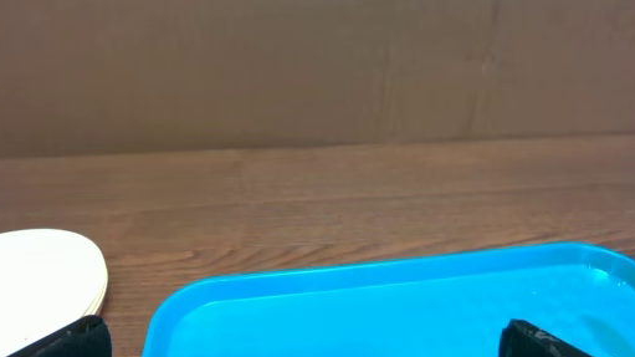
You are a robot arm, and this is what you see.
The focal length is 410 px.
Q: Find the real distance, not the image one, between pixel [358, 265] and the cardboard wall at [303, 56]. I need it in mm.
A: 325 mm
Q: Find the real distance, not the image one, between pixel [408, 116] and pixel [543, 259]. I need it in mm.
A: 307 mm
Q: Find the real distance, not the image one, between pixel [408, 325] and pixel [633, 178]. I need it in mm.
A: 416 mm
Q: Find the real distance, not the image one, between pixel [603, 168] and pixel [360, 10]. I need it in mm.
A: 388 mm
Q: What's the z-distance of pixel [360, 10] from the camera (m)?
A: 0.534 m
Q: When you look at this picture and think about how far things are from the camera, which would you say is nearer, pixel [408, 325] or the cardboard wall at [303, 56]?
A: Pixel [408, 325]
